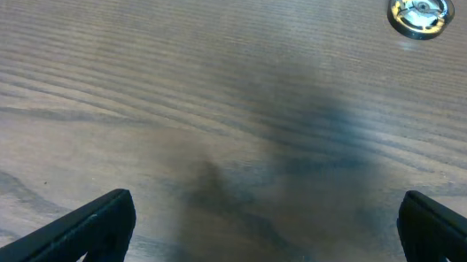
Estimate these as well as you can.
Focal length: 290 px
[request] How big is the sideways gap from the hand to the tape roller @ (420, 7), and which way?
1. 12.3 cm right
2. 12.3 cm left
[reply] 1
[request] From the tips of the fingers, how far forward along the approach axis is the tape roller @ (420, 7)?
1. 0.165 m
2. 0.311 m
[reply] 1
